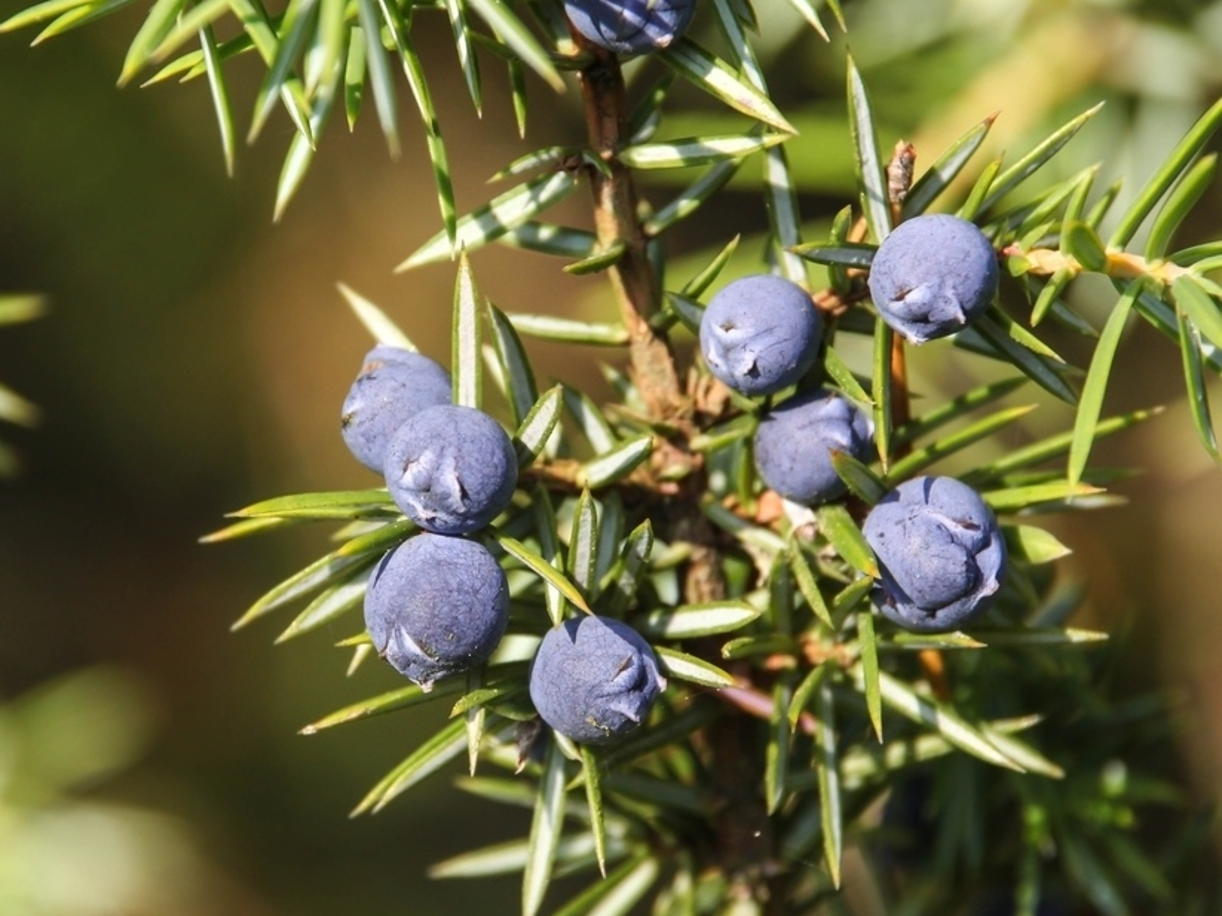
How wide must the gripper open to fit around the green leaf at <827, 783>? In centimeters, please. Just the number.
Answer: 0.1
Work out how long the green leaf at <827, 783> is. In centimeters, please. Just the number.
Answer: 1.2
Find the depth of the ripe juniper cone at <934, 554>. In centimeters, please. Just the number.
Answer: 9.3
